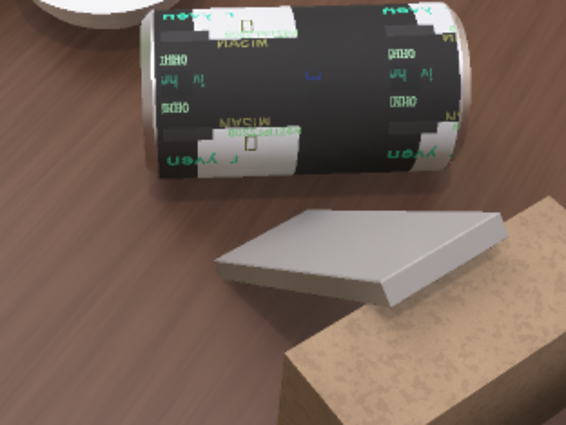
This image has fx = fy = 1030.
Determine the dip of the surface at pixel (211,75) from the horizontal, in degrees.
34
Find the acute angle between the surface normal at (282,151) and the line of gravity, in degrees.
89
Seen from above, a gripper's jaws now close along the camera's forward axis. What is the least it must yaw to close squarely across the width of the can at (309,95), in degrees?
5
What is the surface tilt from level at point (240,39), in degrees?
8
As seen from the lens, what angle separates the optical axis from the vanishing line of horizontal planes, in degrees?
51
